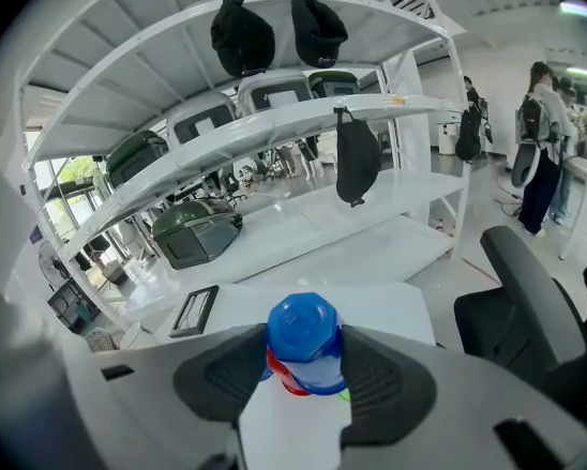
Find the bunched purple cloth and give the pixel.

I'd need a view that shows the bunched purple cloth, and this one doesn't.

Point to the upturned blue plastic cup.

[304, 337]

